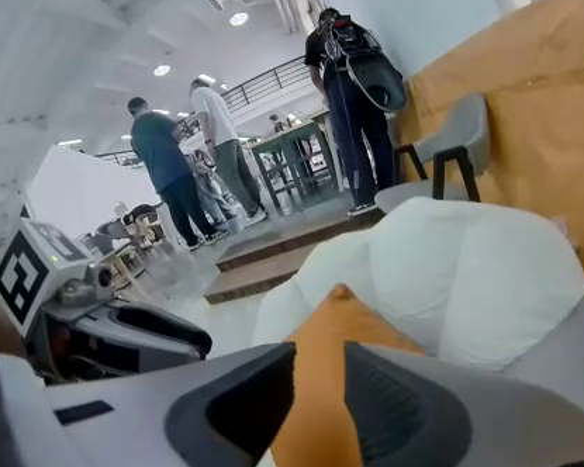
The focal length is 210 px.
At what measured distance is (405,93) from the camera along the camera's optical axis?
1.09 meters

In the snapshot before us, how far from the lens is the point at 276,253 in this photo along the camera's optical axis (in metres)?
1.77

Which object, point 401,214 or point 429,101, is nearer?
point 401,214

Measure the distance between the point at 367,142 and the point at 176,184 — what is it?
1829 mm

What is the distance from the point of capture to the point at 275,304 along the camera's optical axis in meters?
0.61

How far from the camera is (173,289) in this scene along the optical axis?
2310mm

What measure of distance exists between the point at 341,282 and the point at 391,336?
0.22 metres

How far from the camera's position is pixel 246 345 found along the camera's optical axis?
44.47 inches

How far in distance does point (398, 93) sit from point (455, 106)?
50.3 centimetres

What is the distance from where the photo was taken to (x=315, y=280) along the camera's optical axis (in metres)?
0.57

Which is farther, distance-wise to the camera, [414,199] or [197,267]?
[197,267]

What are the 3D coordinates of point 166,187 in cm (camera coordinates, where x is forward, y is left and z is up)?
(201.3, 128.3, 46.5)

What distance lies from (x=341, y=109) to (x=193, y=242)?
2020 millimetres

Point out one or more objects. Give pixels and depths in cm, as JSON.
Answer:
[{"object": "cushion", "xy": [339, 321], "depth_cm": 38.1}]

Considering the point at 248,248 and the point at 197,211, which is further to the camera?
the point at 197,211

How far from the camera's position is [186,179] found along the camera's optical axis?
6.756 ft

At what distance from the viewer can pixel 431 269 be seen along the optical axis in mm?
376

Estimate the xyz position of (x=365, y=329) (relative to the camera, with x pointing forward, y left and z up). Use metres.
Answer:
(0.350, -0.131, -0.176)
